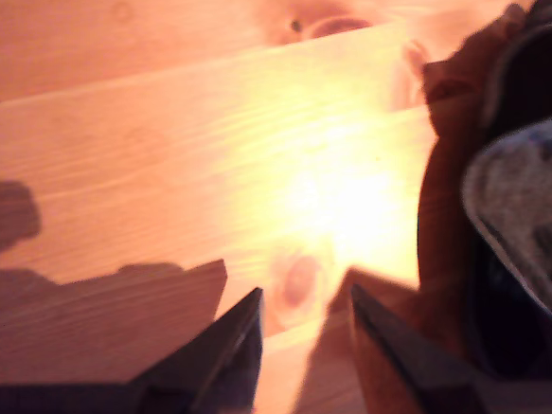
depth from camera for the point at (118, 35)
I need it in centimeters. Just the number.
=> 20.9
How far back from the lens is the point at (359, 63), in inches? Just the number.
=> 9.1
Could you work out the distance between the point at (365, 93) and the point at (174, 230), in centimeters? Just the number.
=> 12.4
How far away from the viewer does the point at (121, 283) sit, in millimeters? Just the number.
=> 207
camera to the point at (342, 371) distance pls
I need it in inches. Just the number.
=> 9.0
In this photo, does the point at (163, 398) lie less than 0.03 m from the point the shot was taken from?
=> no
